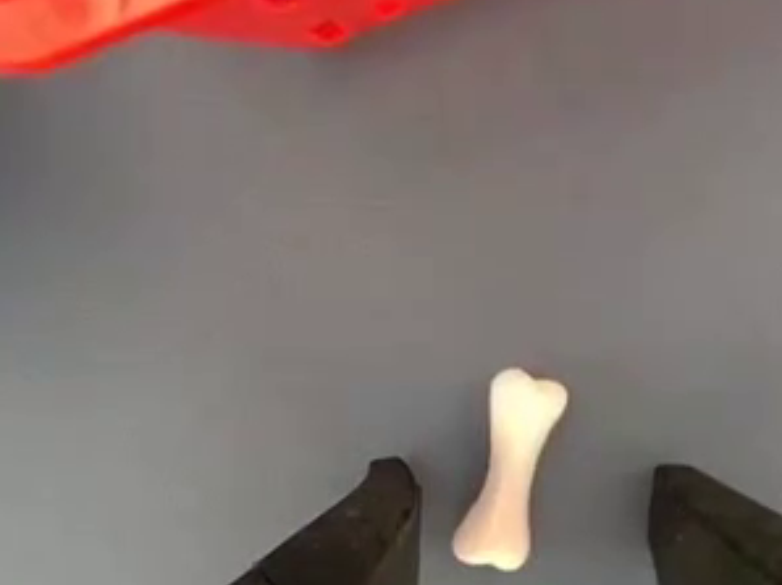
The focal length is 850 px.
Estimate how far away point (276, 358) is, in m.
0.11
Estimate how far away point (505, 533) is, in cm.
10.2
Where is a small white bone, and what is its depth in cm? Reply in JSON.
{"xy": [507, 468], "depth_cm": 10.1}
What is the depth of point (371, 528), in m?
0.09
